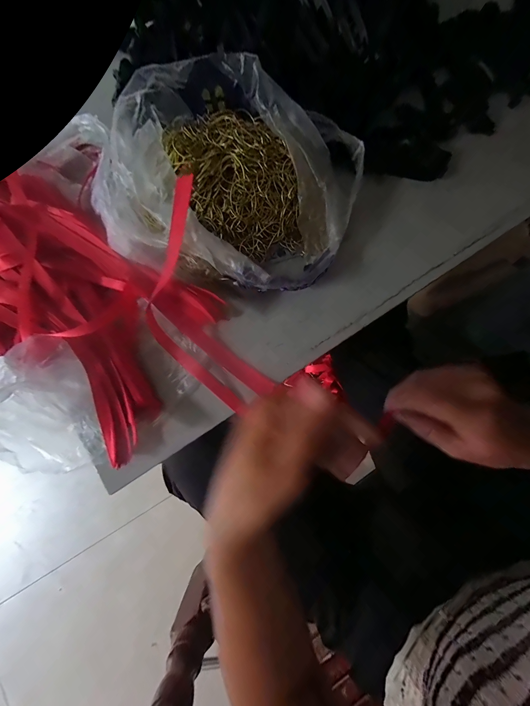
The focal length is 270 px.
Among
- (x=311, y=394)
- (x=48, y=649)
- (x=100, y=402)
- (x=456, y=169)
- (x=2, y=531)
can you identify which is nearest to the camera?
(x=311, y=394)

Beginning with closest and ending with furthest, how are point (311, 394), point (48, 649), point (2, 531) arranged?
point (311, 394) → point (48, 649) → point (2, 531)

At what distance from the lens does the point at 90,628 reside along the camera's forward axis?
725mm

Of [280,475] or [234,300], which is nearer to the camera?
[280,475]

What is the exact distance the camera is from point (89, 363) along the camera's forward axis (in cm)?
26.6

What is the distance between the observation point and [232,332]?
0.290 metres

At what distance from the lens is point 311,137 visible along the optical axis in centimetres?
26.2

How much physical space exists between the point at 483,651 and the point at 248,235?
39.5 cm

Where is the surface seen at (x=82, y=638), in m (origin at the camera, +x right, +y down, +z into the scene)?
(-0.485, 0.757, 0.711)

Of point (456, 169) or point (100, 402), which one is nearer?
point (100, 402)

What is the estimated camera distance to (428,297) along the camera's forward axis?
0.694 m

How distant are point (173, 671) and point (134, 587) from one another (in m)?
0.581

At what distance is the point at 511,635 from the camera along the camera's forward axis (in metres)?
0.190

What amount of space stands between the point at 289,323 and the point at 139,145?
213mm

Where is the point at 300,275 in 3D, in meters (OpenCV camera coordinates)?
(0.037, -0.082, 0.282)

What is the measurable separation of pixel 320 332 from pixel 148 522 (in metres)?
0.963

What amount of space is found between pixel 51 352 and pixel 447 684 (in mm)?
416

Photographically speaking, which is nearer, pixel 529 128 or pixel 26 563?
pixel 529 128

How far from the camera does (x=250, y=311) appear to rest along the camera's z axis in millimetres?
292

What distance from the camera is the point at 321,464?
7.87 inches

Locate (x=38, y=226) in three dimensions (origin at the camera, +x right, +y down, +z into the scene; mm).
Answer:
(-232, -130, 275)

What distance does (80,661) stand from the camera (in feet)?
2.257

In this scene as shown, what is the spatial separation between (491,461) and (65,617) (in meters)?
1.075
